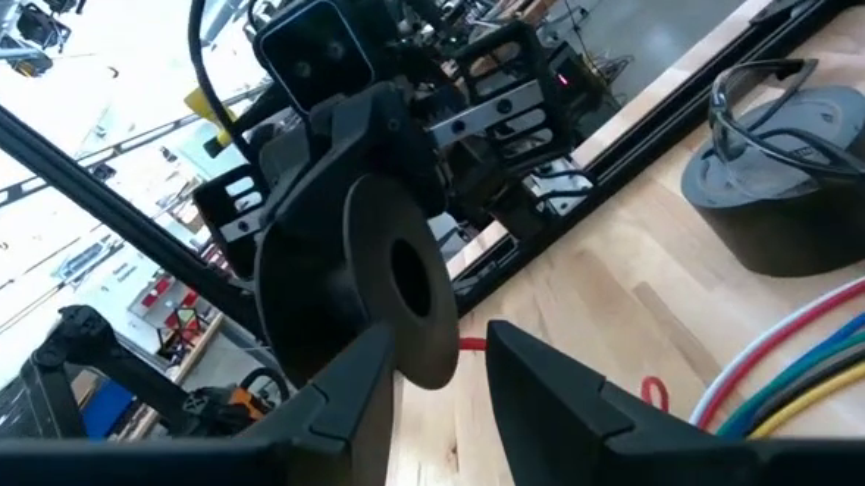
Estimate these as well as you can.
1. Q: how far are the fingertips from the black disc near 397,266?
Roughly 45 mm.
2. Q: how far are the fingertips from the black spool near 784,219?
Roughly 290 mm.
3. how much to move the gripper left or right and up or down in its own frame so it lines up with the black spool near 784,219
Right: 227 mm; down: 21 mm.
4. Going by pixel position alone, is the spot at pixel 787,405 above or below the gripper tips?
Below.
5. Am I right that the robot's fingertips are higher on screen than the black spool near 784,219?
No.
